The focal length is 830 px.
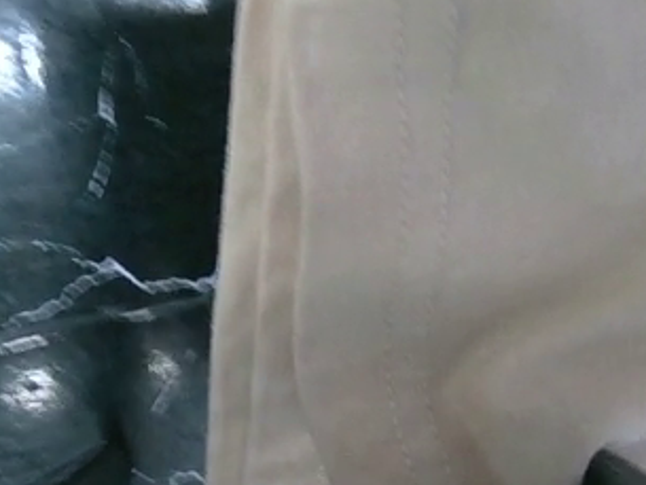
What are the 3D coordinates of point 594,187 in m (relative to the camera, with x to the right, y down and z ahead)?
(0.039, -0.008, 0.120)

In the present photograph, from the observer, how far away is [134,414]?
14.5 cm

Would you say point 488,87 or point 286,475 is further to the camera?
point 286,475

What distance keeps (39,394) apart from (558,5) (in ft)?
0.34

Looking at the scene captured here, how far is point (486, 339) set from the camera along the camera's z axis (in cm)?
12.2

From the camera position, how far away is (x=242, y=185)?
0.13 m

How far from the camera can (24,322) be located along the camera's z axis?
0.14 m

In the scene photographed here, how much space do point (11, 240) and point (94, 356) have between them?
0.02 meters

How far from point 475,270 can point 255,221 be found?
0.111 feet

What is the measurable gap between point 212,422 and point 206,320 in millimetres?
19

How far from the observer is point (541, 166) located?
0.390 feet

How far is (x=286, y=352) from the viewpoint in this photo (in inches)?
5.30

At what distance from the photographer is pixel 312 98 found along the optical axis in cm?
11.5

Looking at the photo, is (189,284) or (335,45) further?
(189,284)

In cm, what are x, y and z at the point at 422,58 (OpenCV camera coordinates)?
(1.3, -2.4, 11.5)

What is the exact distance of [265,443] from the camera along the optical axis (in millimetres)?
144

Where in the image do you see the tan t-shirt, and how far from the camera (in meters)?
(505,253), 0.120 meters
